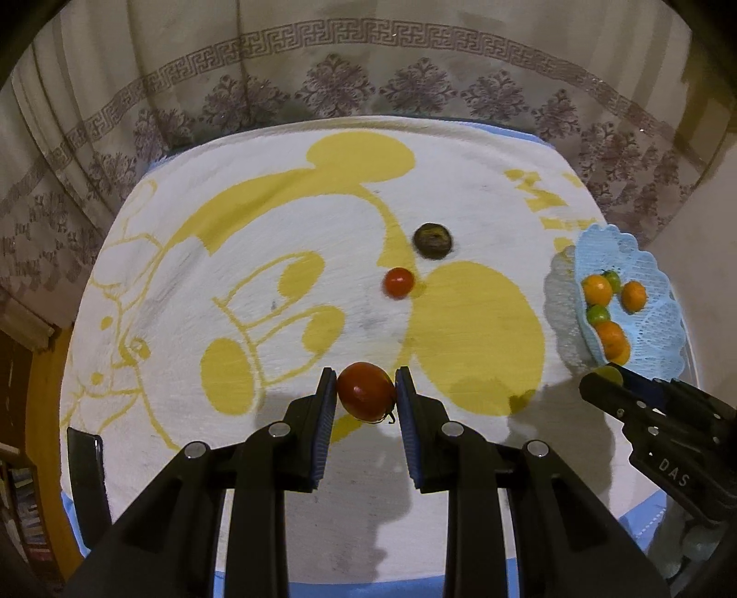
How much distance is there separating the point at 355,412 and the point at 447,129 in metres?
0.435

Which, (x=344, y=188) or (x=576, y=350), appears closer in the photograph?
(x=576, y=350)

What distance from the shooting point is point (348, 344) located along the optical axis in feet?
0.805

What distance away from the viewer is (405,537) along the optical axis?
0.169 meters

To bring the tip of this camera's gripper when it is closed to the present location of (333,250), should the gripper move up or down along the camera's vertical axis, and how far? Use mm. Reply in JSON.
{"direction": "up", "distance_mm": 89}

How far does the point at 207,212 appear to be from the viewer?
30.4cm

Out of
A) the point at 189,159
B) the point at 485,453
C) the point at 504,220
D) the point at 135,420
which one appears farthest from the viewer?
the point at 189,159

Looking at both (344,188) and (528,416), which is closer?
(528,416)

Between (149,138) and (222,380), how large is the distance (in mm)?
528

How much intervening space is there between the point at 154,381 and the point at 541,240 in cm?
46.1

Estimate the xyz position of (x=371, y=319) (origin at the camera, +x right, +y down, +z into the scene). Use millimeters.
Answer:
(5, 14, 256)

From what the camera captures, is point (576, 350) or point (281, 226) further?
point (281, 226)

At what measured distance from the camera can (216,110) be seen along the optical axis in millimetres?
377

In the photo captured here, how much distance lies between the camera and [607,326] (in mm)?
193

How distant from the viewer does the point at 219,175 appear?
1.109ft

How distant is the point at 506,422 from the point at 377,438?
11.5 cm

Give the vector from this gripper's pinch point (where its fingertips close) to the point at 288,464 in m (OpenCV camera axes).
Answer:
(-0.021, 0.009, -0.064)

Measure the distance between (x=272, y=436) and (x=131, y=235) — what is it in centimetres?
41.0

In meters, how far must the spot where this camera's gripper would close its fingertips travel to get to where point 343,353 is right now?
0.113

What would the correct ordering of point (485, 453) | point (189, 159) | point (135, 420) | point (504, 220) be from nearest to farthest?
point (485, 453) → point (135, 420) → point (504, 220) → point (189, 159)

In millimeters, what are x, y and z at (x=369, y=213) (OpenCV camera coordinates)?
(4, -101, 308)

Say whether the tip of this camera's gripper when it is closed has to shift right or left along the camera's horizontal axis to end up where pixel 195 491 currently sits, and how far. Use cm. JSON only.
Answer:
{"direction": "left", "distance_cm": 4.0}

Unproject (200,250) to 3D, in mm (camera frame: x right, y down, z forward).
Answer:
(-190, -61, 281)

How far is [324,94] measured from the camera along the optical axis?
40.2 centimetres

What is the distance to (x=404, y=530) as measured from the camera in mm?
173

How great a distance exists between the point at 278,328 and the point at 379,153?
0.279 metres

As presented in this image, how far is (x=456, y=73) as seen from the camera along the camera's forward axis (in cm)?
35.9
